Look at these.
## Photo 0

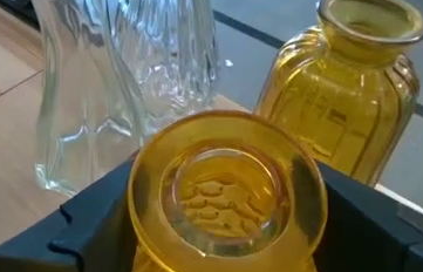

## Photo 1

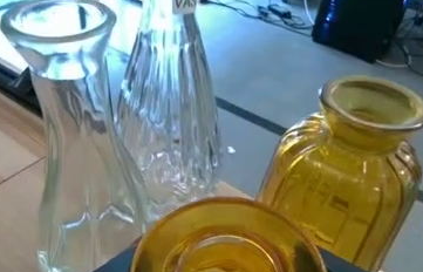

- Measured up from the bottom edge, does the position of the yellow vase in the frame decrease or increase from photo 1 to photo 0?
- increase
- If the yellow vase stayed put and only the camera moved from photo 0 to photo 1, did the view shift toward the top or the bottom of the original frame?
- the top
